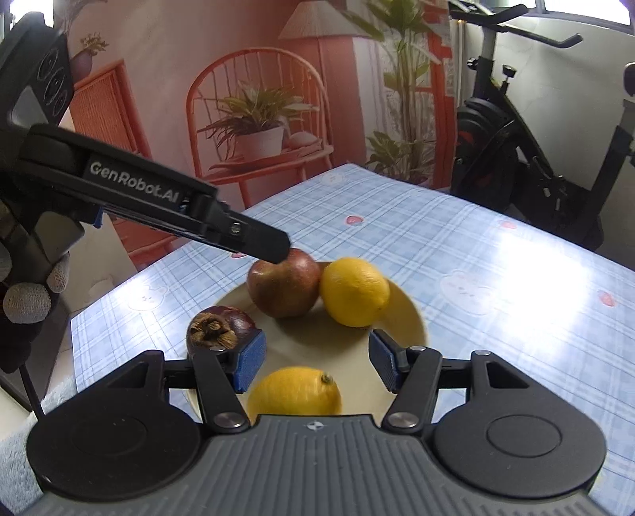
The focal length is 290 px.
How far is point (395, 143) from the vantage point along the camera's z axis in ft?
3.024

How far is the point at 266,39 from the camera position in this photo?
2.082 ft

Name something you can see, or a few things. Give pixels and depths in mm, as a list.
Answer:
- pale yellow plate [413, 318]: 217 mm
- lemon [354, 292]: 224 mm
- dark purple mangosteen [218, 330]: 199 mm
- red apple [284, 284]: 236 mm

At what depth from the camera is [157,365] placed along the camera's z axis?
7.6 cm

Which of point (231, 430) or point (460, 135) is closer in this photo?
point (231, 430)

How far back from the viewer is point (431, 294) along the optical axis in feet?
0.922

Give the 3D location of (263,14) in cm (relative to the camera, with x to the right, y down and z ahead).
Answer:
(-12.9, -66.2, 58.9)

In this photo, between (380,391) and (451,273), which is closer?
(380,391)

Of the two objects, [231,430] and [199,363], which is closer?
[231,430]

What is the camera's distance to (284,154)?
2.765 feet

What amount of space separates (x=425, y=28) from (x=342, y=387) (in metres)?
1.054

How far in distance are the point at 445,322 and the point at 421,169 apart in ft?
2.931

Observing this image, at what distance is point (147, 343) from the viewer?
278mm

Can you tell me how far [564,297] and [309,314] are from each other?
0.912 feet

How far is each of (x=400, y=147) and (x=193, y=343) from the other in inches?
37.28

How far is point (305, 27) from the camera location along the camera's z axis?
0.640 m

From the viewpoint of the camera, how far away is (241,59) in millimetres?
651

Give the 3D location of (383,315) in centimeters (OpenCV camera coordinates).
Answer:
(6.0, 4.6, 24.1)
